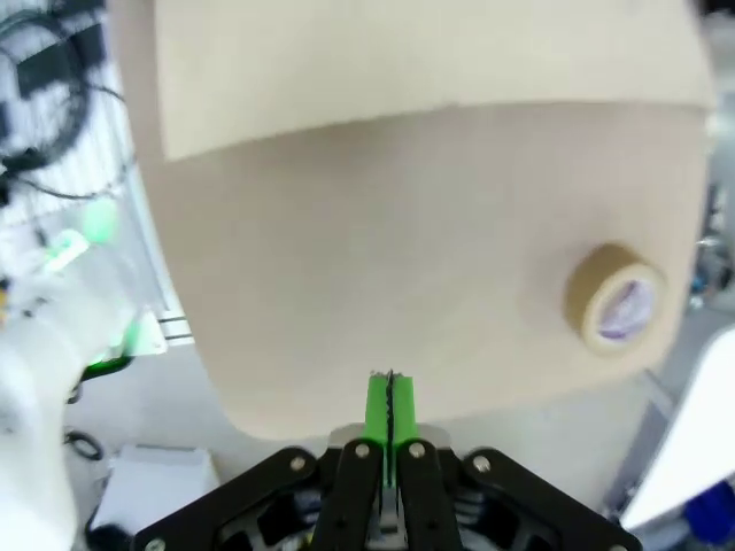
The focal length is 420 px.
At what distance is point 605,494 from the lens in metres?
2.33

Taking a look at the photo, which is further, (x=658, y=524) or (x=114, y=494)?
(x=658, y=524)

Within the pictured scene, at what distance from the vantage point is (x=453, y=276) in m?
0.40

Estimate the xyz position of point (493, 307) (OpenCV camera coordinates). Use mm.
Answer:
(127, 22, 416)

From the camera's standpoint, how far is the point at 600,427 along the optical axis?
1944 millimetres

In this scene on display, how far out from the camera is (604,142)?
344 mm

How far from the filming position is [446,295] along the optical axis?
1.328 ft

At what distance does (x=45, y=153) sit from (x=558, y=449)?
2382mm

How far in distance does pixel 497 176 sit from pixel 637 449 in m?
2.62

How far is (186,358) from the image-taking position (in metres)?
1.49

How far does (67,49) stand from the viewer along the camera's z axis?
349 mm

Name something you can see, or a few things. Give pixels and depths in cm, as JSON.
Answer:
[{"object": "roll", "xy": [614, 313], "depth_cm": 43.3}]

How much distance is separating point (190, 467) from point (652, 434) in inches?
102.59

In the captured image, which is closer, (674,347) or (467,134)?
(467,134)

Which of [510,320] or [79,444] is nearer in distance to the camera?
[510,320]

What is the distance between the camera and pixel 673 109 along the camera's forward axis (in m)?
0.33

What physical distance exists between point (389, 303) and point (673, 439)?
66.8cm

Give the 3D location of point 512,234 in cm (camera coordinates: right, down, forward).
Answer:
(13.7, -4.9, 38.1)
